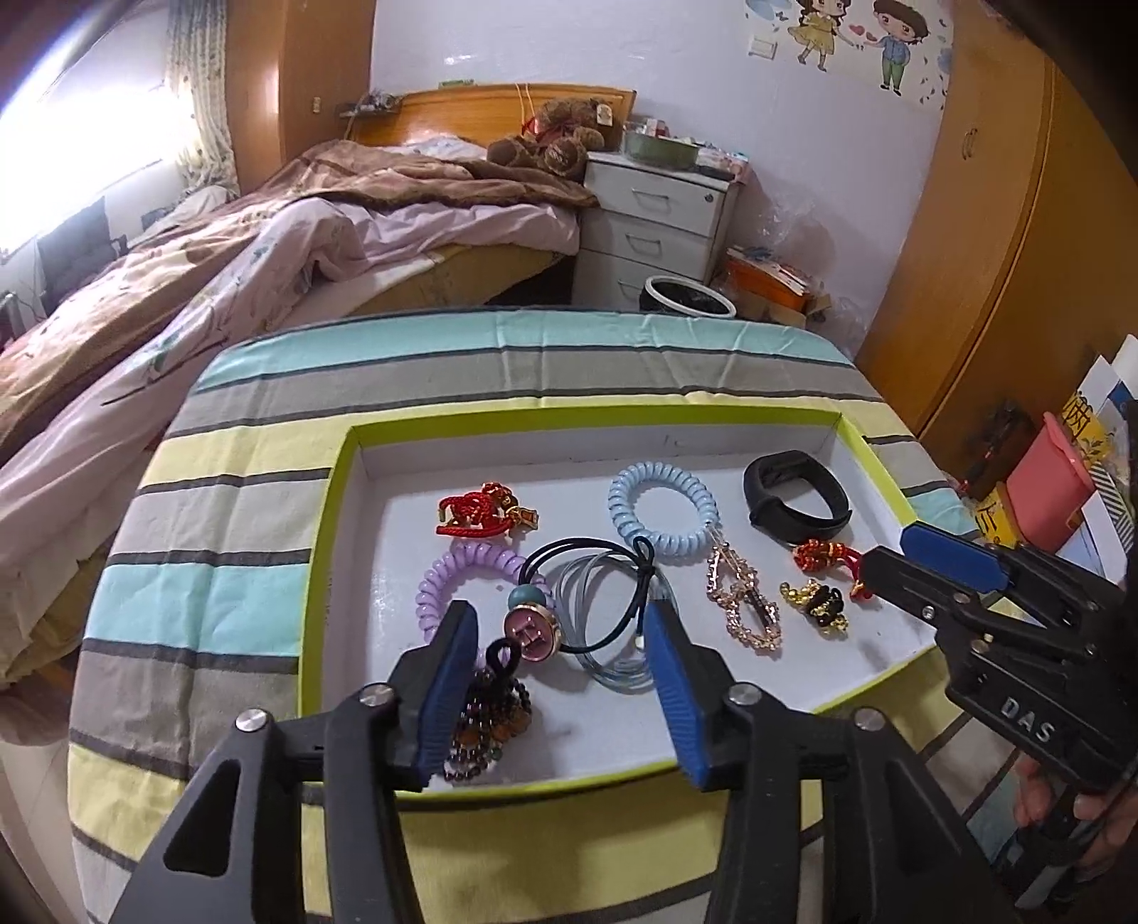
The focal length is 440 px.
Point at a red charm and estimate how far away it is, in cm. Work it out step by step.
Location: (491, 511)
Edge pixels: (480, 489), (489, 538)
Apparent size = sqrt((489 - 480)^2 + (538 - 489)^2) = 50 px
True size ≈ 2.0 cm
Depth = focal length * true size / apparent size = 440 * 2.0 / 50 = 17.6 cm
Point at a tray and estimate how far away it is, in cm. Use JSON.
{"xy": [559, 457], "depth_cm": 21.5}
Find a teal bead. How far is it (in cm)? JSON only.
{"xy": [523, 595], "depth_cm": 14.7}
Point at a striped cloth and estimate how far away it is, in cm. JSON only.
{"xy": [199, 601], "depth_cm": 14.1}
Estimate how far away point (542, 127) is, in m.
1.052
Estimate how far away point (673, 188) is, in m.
0.908
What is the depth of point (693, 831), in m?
0.114
